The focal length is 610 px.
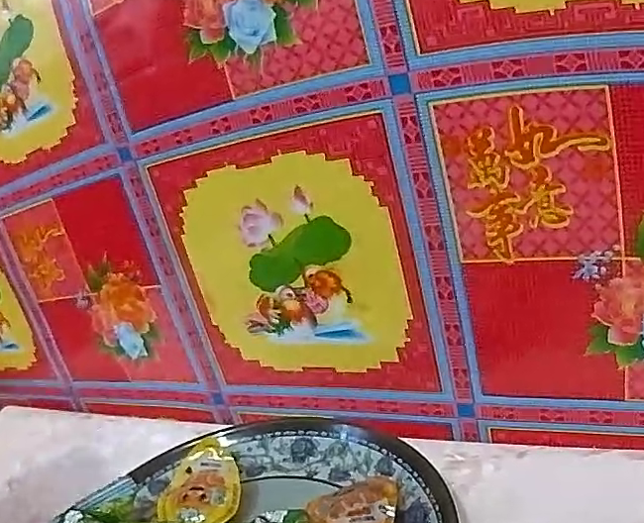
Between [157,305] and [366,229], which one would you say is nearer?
[366,229]

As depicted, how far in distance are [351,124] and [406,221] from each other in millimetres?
44

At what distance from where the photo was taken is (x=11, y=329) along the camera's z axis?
1.372ft

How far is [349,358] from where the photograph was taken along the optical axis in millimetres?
283

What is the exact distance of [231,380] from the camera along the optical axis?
0.328 m

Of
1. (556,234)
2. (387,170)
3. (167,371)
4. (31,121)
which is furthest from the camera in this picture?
(167,371)

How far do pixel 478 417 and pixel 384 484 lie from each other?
66mm

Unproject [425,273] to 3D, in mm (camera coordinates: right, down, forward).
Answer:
(42, 5, 246)

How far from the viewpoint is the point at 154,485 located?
263 mm

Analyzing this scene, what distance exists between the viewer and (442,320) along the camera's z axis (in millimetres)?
252

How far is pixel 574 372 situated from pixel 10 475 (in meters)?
0.330

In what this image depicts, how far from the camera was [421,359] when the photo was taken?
264 mm

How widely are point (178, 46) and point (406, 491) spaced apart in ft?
0.689

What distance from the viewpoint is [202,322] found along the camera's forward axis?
319 millimetres

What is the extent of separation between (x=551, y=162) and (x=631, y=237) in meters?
0.039

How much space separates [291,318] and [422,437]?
3.36 inches

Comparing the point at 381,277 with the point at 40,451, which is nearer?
the point at 381,277

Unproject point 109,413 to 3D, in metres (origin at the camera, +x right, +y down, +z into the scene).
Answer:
(-0.150, 0.100, 0.398)

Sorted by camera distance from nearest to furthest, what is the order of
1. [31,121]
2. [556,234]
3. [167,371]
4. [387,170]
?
1. [556,234]
2. [387,170]
3. [31,121]
4. [167,371]

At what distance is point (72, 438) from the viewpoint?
355 mm

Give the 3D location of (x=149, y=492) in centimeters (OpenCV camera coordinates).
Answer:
(-8.2, 10.3, 25.7)

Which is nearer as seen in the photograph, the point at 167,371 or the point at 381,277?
the point at 381,277

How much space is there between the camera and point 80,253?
342 mm
